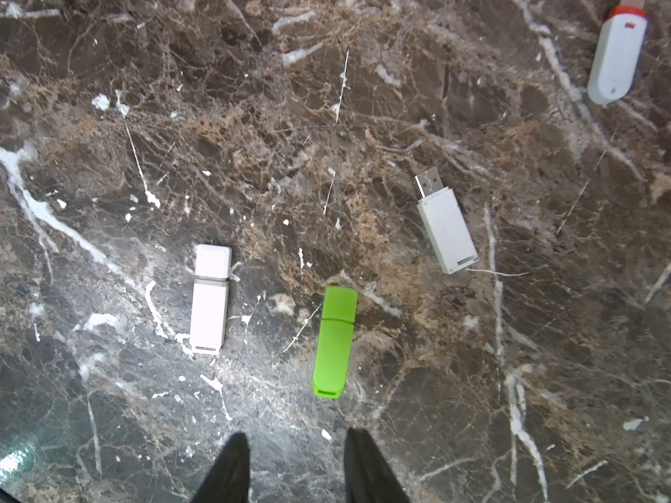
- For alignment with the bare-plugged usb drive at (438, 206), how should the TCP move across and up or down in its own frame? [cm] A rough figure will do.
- Go 7 centimeters to the right and 4 centimeters up.
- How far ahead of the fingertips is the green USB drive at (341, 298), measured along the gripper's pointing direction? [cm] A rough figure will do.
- Still 8 centimeters.
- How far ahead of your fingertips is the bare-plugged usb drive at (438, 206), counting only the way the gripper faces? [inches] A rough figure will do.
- Roughly 4 inches ahead of the tips.
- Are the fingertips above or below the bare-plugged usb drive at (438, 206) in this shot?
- The fingertips appear below the bare-plugged usb drive at (438, 206) in the shot.
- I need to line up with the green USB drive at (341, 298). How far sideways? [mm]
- About 23 millimeters to the right, I think.
